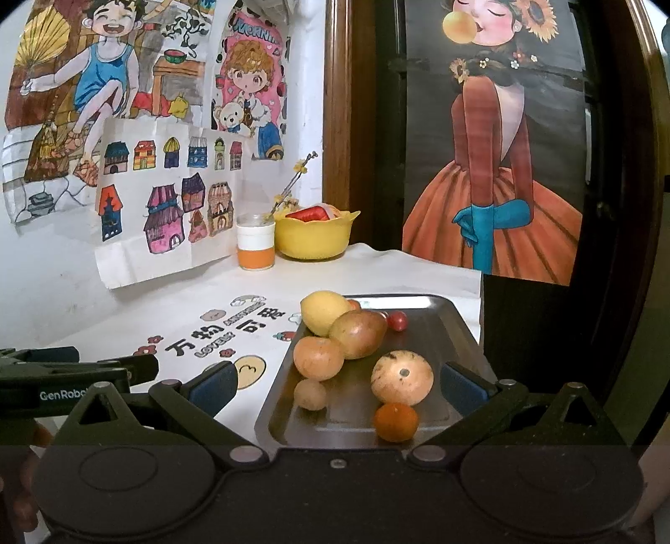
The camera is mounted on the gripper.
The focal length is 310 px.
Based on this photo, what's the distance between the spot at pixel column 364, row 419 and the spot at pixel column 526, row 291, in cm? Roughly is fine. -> about 89 cm
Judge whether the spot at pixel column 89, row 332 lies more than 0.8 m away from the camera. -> no
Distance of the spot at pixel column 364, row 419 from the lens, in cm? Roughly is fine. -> about 25 cm
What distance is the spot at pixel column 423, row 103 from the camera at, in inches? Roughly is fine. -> about 33 in
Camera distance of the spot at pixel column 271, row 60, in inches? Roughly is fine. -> about 23 in
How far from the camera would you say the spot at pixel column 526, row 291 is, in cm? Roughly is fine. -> about 90 cm
